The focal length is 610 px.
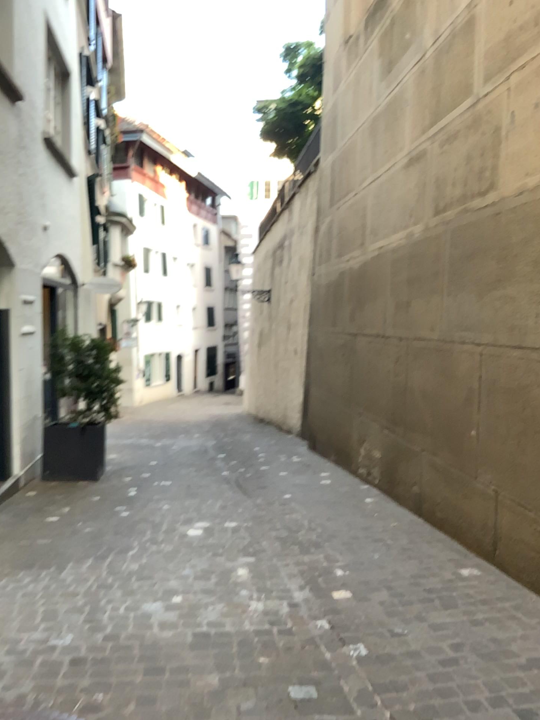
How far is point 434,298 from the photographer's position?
481cm

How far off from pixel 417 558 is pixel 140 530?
1968 millimetres

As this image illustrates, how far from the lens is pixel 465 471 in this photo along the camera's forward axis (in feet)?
13.9

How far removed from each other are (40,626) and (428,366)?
3.37 m

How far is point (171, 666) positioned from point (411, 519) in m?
2.81

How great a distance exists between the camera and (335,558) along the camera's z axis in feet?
12.9

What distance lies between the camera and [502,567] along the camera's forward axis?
12.1 feet

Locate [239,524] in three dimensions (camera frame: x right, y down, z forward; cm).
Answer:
(-24, 127, 467)

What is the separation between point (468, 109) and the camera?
168 inches

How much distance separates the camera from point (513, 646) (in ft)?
8.92

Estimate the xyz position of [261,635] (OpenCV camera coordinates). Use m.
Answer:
(-0.04, 1.30, 2.87)

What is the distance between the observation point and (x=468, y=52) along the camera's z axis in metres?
4.32

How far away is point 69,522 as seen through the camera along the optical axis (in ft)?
15.0

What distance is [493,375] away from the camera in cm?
381

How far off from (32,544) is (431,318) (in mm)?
3379

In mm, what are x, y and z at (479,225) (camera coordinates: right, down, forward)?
(1406, -905, 4058)

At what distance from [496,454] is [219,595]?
1883 mm

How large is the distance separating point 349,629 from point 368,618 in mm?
164
